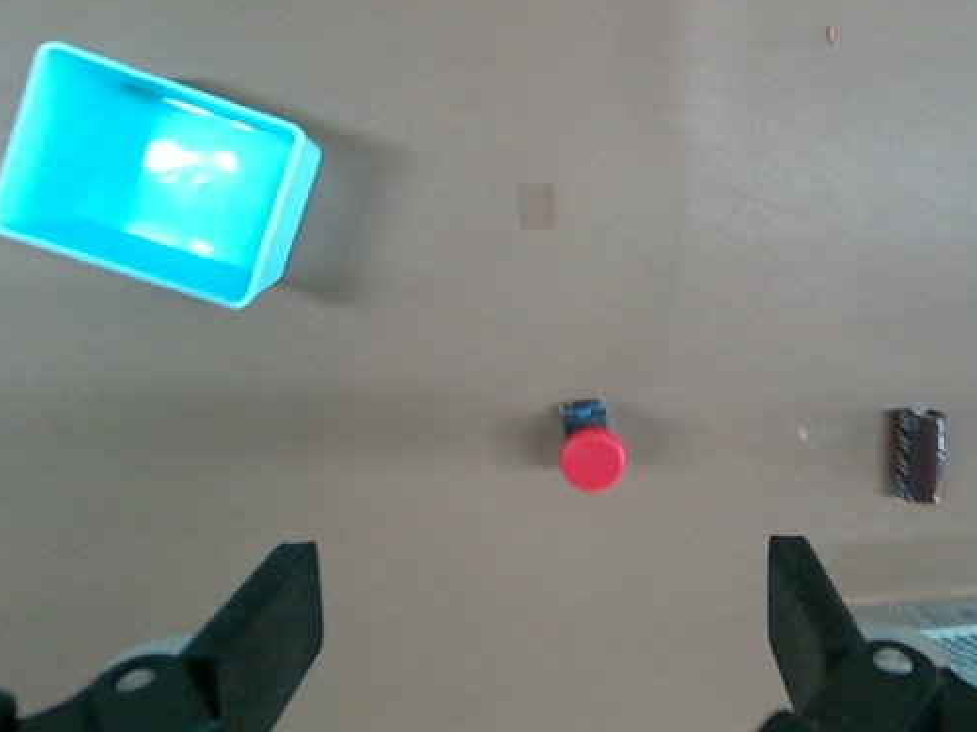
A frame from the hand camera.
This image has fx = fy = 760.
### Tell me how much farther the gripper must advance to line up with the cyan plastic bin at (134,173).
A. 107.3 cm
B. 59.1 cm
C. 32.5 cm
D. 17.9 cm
C. 32.5 cm

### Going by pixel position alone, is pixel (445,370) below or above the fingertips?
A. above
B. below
A. above

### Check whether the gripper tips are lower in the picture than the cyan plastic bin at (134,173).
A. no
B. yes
B. yes

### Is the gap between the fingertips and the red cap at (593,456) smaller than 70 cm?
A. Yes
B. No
A. Yes

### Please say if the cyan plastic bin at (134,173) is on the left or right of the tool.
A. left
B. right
A. left

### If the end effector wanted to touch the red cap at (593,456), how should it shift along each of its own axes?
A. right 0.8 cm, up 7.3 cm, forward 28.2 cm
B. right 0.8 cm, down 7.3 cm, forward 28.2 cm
B. right 0.8 cm, down 7.3 cm, forward 28.2 cm

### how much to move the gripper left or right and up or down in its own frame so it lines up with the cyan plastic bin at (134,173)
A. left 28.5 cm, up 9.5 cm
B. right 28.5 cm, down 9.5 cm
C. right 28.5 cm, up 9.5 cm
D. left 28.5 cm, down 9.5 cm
A. left 28.5 cm, up 9.5 cm

